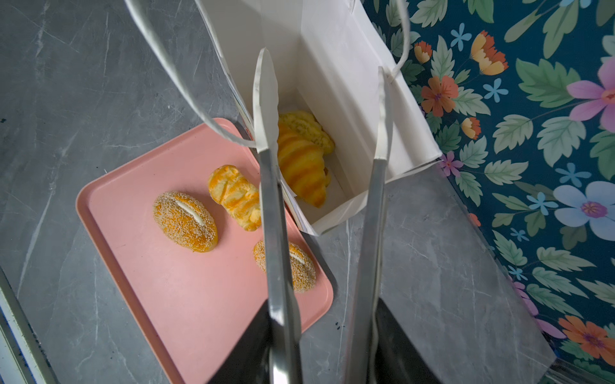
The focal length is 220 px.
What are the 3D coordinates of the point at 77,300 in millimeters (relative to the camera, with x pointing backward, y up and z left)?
(-328, -163, 371)

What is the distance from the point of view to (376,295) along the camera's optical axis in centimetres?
7.7

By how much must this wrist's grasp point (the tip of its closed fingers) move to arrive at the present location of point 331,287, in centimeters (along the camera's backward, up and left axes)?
(-28.7, -11.9, -1.7)

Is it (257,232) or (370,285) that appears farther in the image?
(257,232)

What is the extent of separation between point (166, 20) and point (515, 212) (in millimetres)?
750

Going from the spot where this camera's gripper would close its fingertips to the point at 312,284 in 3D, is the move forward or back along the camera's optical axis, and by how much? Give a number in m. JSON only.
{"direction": "forward", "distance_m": 0.267}

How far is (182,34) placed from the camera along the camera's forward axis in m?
0.426

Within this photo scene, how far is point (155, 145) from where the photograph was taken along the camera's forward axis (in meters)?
0.384

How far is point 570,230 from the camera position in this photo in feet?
1.104

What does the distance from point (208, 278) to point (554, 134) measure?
21.94 inches

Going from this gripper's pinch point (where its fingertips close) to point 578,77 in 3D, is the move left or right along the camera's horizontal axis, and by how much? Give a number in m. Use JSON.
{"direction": "right", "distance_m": 0.304}

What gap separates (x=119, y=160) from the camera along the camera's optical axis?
36.9 cm

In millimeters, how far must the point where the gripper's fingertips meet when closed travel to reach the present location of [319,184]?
227

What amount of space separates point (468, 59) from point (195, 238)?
500 millimetres

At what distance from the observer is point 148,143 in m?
0.382

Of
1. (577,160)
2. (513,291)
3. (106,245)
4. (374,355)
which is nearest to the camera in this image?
(374,355)

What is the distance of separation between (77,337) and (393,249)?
1.721 ft

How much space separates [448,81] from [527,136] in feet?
0.487

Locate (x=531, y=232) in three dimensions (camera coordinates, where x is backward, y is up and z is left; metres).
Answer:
(-0.390, -0.080, -0.378)

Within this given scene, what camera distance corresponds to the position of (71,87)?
14.77 inches

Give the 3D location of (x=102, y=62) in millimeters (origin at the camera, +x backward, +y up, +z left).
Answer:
(-391, 209, 400)

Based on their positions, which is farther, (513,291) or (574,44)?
(513,291)

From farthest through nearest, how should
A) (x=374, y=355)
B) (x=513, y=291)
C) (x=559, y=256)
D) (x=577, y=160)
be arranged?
(x=513, y=291) → (x=559, y=256) → (x=577, y=160) → (x=374, y=355)

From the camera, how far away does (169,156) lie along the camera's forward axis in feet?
1.250

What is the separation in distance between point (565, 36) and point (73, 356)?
76.0 cm

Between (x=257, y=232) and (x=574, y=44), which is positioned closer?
(x=574, y=44)

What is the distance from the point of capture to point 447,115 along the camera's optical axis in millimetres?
421
